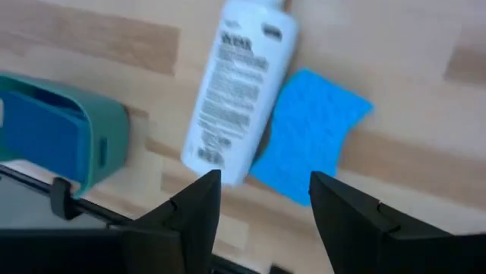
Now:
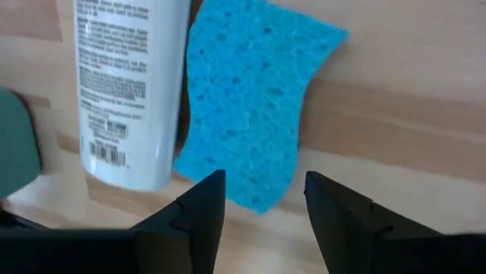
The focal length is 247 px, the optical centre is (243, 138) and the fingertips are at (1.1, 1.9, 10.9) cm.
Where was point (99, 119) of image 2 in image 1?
[212, 134]
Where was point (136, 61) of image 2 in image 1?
[247, 103]
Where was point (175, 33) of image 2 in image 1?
[273, 91]
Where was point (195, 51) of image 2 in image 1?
[282, 102]
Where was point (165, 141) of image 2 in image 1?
[251, 154]
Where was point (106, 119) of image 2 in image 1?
[218, 135]
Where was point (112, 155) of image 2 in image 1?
[215, 159]
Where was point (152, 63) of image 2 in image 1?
[257, 106]
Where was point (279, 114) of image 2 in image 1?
[330, 146]
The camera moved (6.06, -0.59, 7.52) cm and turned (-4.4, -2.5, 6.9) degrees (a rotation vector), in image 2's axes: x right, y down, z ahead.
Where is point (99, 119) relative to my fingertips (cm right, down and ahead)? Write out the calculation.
Same point in image 1: (212, 134)
Lens distortion: small
Corrected for the turn = (212, 134) rotated by (4.4, 2.5, -6.9) degrees = (221, 118)
Shift in x = 221 − 99 = 122 px
Pixels from centre = 221 − 243 = -22 px
Depth = (focal length × move right − pixels from centre × move ahead) ÷ shift = (247 × 6.06 − (-22) × 7.52) ÷ 122 = (1496.82 − (-165.44)) ÷ 122 = 1662.26 ÷ 122 = 13.6 cm
Right of the camera = (x − centre x) × depth ÷ focal length = (99 − 243) × 13.6 ÷ 247 = -7.9 cm
Down from the camera = (y − centre y) × depth ÷ focal length = (119 − 138) × 13.6 ÷ 247 = -1.0 cm
From the fingertips = (right, down, depth) − fingertips = (-7.9, -1.0, 13.6) − (1.1, 1.9, 10.9) = (-9.0, -2.9, 2.7) cm
Between the fingers? no
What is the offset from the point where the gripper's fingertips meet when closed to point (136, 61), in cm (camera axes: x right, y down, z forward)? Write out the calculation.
Same point in image 1: (247, 103)
Lens distortion: small
Corrected for the turn = (247, 103) rotated by (4.4, 2.5, -6.9) degrees = (252, 82)
Shift in x = 252 − 136 = 116 px
Pixels from centre = 252 − 243 = 9 px
Depth = (focal length × move right − pixels from centre × move ahead) ÷ shift = (247 × 6.06 − 9 × 7.52) ÷ 116 = (1496.82 − 67.68) ÷ 116 = 1429.14 ÷ 116 = 12.3 cm
Right of the camera = (x − centre x) × depth ÷ focal length = (136 − 243) × 12.3 ÷ 247 = -5.3 cm
Down from the camera = (y − centre y) × depth ÷ focal length = (61 − 138) × 12.3 ÷ 247 = -3.8 cm
From the fingertips = (right, down, depth) − fingertips = (-5.3, -3.8, 12.3) − (1.1, 1.9, 10.9) = (-6.4, -5.7, 1.4) cm
Between the fingers? no
